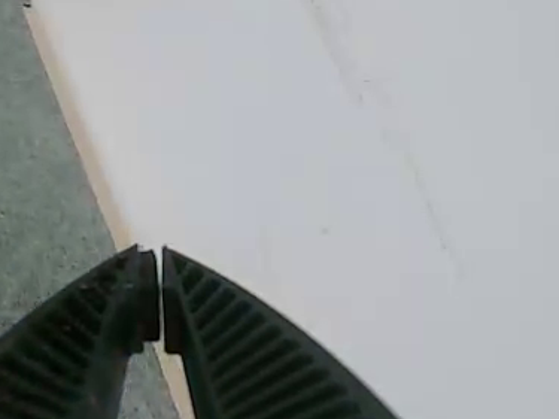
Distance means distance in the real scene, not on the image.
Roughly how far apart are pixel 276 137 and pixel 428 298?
14.5cm

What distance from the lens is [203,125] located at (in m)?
0.501

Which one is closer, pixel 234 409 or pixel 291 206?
pixel 234 409

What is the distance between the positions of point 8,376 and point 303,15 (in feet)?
1.294

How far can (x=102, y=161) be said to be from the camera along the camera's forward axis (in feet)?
1.809

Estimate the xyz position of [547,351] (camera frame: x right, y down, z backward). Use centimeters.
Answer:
(15.1, 8.0, -41.3)

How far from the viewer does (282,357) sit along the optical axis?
102mm

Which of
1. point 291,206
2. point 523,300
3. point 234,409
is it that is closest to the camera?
point 234,409

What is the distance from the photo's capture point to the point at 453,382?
0.441 meters

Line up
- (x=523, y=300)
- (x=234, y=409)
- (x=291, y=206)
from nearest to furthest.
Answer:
(x=234, y=409), (x=523, y=300), (x=291, y=206)

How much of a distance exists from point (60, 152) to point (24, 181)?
4.9 centimetres

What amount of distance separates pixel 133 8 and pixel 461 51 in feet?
0.838

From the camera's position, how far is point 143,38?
517 millimetres

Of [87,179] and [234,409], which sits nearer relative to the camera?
[234,409]

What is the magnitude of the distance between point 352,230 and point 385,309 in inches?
2.15

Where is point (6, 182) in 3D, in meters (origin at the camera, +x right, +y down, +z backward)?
(-0.188, -0.018, -0.450)

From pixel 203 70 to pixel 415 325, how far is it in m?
0.230

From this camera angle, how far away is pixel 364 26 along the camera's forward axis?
1.420ft

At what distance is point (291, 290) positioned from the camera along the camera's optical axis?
48.4cm

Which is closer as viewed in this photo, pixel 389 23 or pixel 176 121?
pixel 389 23

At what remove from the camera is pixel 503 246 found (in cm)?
41.5

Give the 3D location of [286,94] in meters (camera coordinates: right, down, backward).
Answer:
(0.005, -0.079, -0.465)

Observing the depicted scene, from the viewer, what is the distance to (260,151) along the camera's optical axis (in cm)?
48.1
